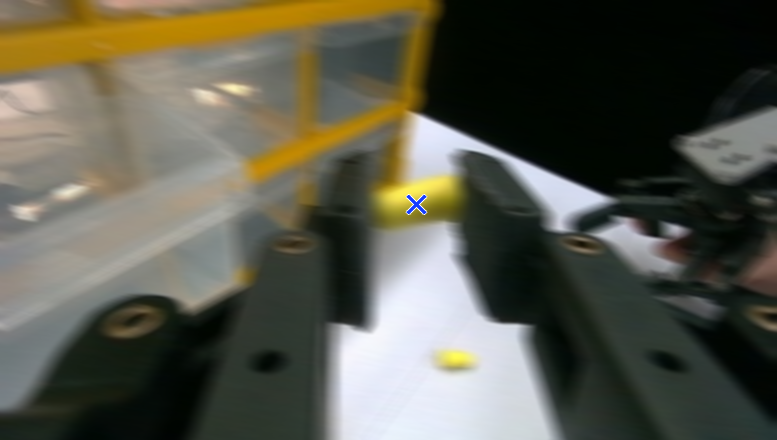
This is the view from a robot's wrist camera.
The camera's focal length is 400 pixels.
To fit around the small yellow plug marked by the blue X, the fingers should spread 1.1 cm.
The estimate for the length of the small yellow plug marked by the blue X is 2.2 cm.
